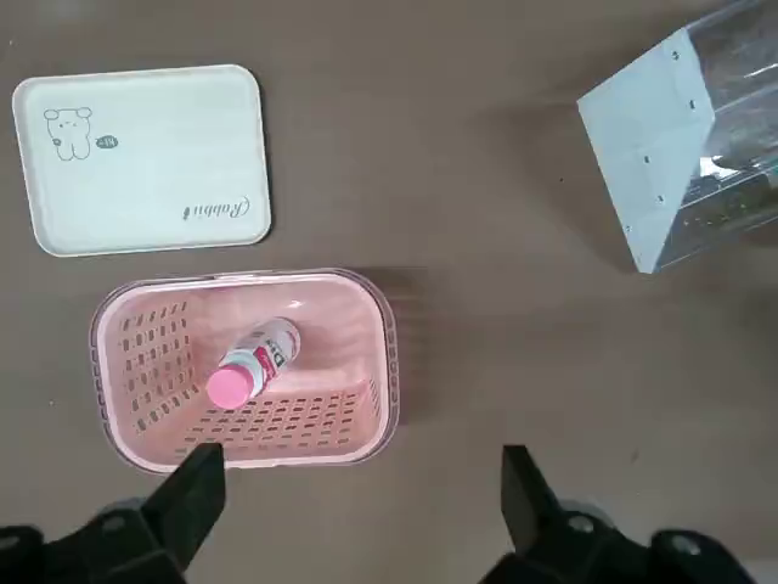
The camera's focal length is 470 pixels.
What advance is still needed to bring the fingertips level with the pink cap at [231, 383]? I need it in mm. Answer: 269 mm.
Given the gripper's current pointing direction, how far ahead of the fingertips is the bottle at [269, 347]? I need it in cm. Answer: 34.4 cm.
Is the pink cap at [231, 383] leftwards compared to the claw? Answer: Yes.
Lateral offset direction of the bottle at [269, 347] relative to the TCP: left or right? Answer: Left.
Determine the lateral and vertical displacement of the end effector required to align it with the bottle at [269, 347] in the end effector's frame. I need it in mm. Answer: 128 mm to the left, then 45 mm down.
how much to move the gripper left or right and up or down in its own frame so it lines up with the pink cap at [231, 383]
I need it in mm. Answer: 143 mm to the left, then 63 mm down.
